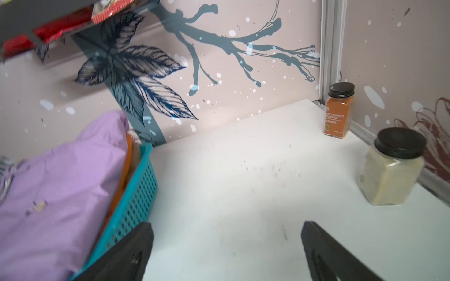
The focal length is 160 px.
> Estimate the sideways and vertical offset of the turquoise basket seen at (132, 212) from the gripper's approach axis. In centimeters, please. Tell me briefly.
Shift 16 cm to the left and 14 cm down.
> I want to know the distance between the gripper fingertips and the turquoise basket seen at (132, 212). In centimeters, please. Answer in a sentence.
Right now, the turquoise basket seen at (132, 212) is 24 cm from the gripper tips.
